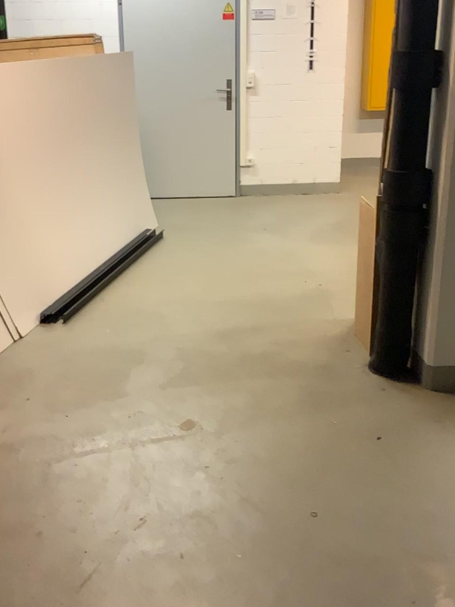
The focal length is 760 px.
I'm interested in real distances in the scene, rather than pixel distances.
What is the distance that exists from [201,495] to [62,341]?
5.24ft

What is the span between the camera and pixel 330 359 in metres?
3.74

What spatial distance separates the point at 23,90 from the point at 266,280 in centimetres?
188

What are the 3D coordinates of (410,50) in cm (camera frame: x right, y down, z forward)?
(70, -97, 293)

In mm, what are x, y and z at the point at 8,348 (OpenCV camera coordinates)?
(-1112, 228, 3876)

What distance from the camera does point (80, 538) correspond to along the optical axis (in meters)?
2.43

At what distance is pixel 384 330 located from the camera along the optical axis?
3475mm

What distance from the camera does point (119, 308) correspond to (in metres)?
4.42

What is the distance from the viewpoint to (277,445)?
296 cm

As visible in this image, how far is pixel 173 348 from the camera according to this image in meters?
3.85

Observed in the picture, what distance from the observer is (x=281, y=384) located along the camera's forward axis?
347cm

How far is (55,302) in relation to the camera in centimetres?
444

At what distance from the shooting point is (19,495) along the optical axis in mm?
2651

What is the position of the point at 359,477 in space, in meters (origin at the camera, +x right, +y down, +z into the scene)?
(0.47, 0.62, 2.74)
